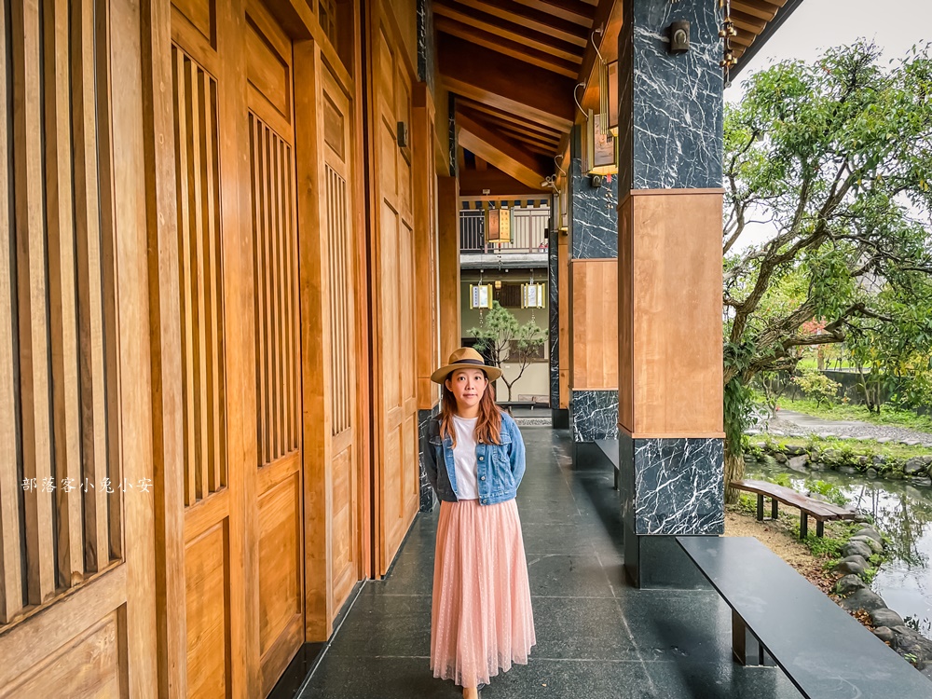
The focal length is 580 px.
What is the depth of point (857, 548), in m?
5.301
